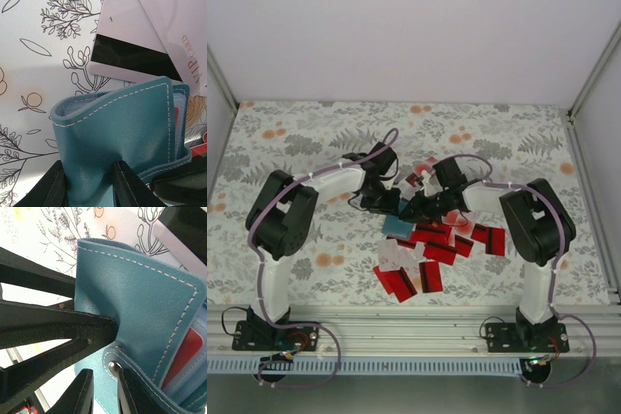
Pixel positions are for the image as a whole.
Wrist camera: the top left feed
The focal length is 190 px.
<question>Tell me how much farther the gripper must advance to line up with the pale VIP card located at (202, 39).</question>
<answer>40mm</answer>
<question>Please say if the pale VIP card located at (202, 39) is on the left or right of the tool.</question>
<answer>right</answer>
